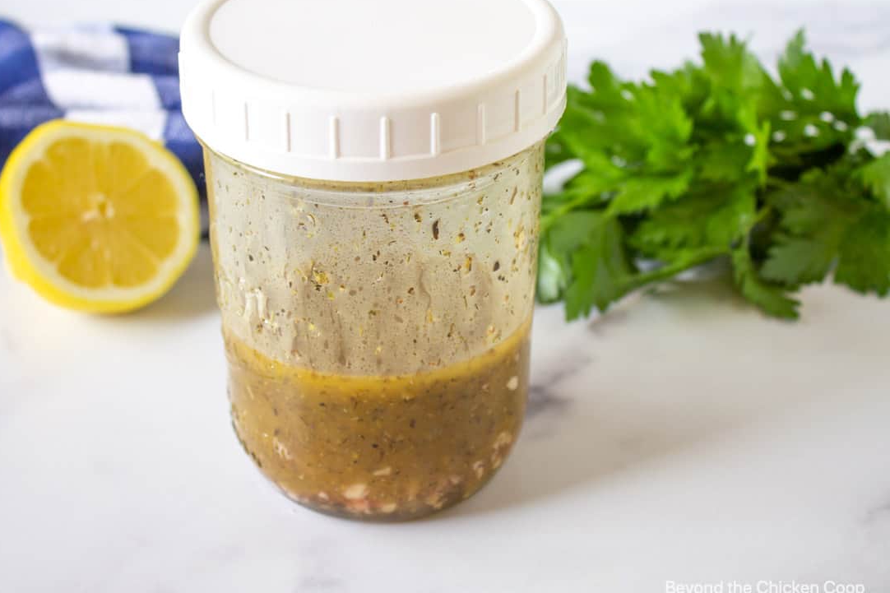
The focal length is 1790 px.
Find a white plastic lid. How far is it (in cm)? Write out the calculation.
Location: (373, 70)
Endpoints: (180, 72), (563, 64)
Size in pixels = √((563 − 180)² + (72 − 64)²) = 383 px
True size ≈ 9.1 cm
Depth = focal length × true size ÷ size in pixels = 1790 × 9.1 ÷ 383 = 42.5 cm
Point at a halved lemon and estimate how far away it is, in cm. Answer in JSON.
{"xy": [95, 217], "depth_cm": 55.2}
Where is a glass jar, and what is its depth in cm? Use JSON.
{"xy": [371, 250], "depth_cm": 43.3}
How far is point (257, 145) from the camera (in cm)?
41.5
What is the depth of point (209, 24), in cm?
43.9
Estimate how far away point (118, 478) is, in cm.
49.8
